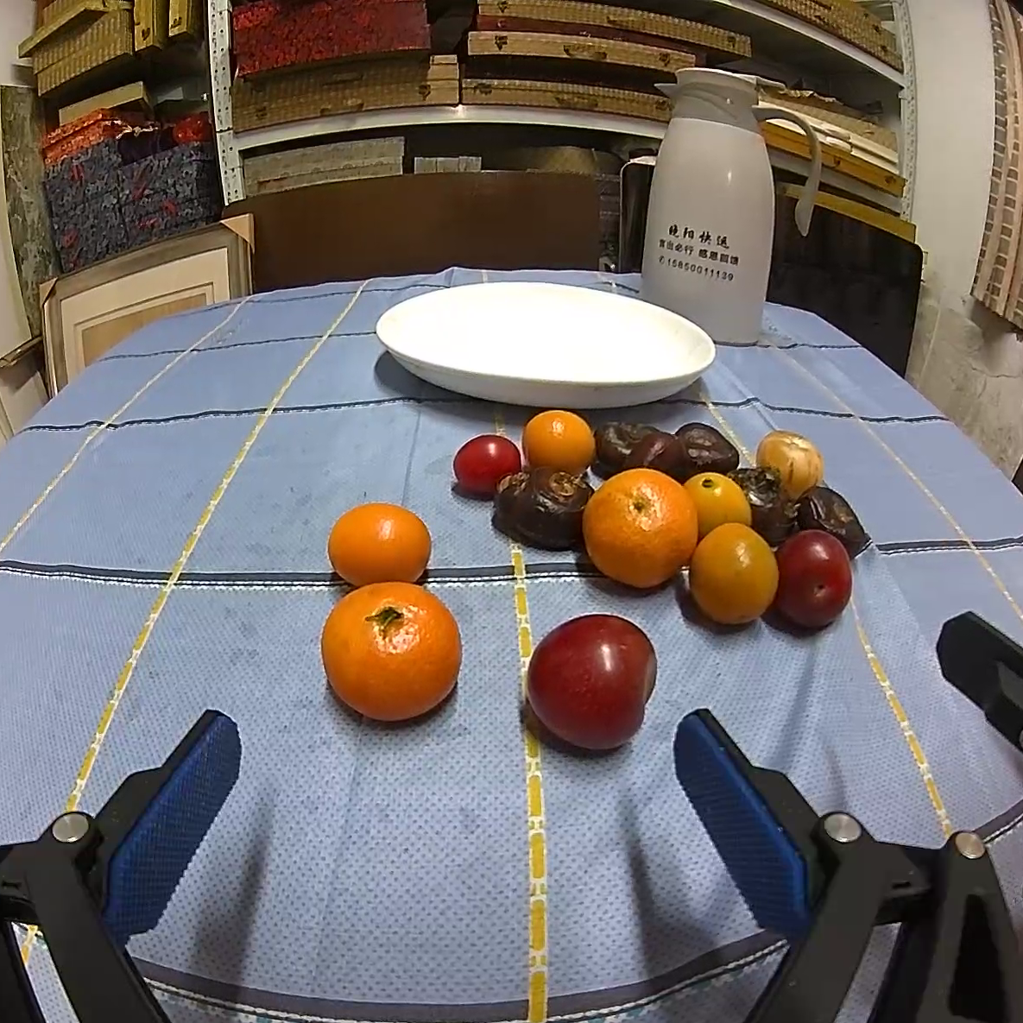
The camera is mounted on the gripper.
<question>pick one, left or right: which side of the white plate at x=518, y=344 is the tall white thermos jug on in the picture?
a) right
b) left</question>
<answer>a) right</answer>
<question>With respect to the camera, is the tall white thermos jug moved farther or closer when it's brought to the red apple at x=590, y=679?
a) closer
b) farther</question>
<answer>a) closer</answer>
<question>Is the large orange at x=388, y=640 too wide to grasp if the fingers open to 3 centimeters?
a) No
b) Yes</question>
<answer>b) Yes</answer>
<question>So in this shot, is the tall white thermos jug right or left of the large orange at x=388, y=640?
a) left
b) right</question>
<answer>b) right</answer>
